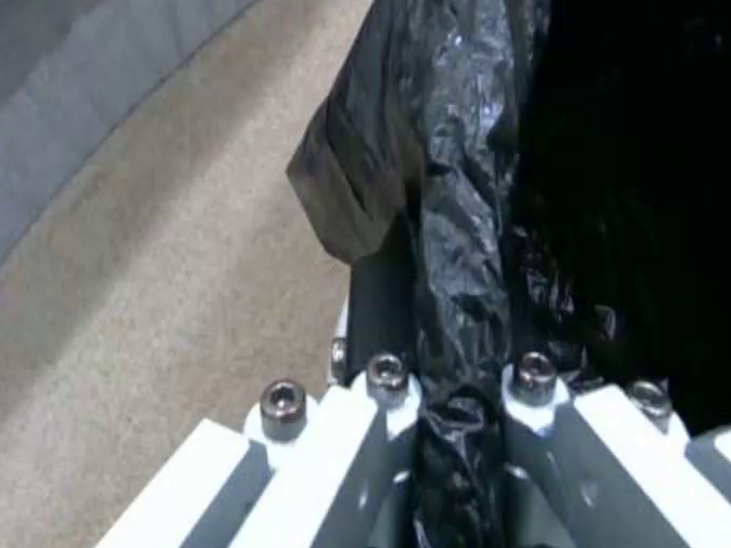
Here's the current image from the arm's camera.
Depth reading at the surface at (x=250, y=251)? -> ~47.4 centimeters
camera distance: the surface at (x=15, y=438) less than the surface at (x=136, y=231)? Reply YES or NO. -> YES
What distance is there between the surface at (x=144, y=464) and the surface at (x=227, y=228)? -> ~16.7 centimeters
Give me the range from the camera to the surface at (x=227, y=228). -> ~48.5 centimeters
